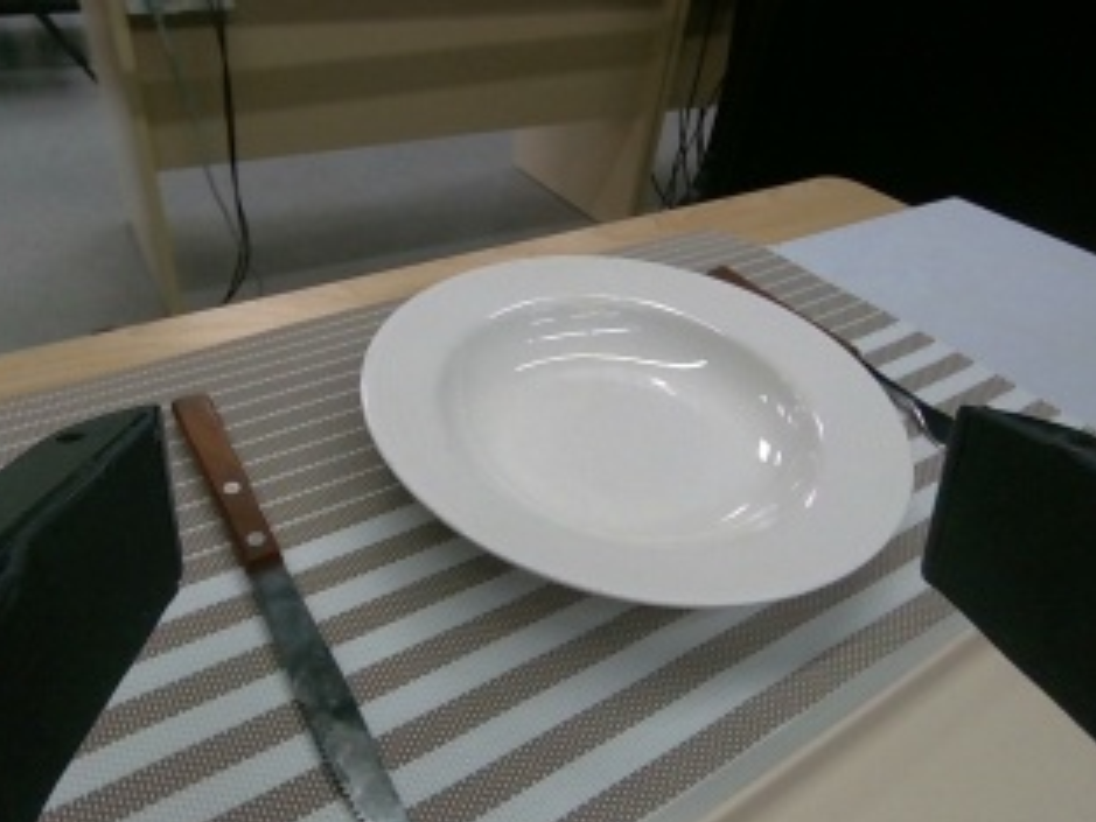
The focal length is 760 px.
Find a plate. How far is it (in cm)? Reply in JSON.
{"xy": [639, 421], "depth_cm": 33.4}
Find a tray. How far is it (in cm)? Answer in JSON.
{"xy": [936, 771], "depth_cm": 22.0}
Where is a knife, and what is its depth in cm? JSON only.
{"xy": [278, 603], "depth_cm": 24.9}
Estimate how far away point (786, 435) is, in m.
0.315
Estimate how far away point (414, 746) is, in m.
0.220
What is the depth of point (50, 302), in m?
1.691
